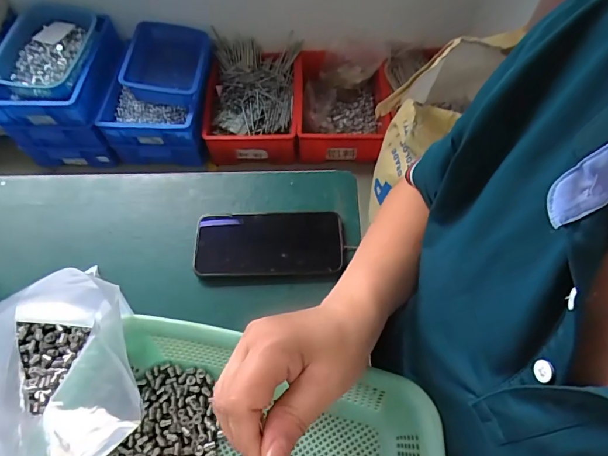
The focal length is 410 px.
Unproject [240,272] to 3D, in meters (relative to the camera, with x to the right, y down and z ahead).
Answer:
(-0.067, 0.047, 0.439)

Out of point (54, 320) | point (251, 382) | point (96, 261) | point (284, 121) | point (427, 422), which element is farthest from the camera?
point (284, 121)

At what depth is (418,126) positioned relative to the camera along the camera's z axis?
2.790 feet

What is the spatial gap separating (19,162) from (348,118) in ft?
4.407

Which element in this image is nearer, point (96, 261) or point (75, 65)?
point (96, 261)

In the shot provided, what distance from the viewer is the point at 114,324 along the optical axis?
0.971 feet

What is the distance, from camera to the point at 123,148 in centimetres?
147.4

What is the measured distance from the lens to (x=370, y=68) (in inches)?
58.04

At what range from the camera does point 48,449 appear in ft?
0.977

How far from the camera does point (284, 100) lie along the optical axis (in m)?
1.415

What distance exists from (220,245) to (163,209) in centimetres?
9.8

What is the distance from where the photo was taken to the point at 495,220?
256 millimetres

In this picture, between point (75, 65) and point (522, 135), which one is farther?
point (75, 65)

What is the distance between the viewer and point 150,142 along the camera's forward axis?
144.2 cm

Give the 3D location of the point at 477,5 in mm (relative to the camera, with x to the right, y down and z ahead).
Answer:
(581, -743, 1378)

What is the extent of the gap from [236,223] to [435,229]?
0.740 ft

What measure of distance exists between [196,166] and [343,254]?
1182 millimetres

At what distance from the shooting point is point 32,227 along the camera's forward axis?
1.614ft

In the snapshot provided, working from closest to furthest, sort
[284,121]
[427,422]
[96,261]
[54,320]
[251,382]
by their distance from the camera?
[251,382]
[427,422]
[54,320]
[96,261]
[284,121]

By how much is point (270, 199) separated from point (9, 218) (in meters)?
0.315

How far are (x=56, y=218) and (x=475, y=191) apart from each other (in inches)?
18.42

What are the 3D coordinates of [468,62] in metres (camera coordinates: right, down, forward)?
(0.386, -0.387, 0.968)
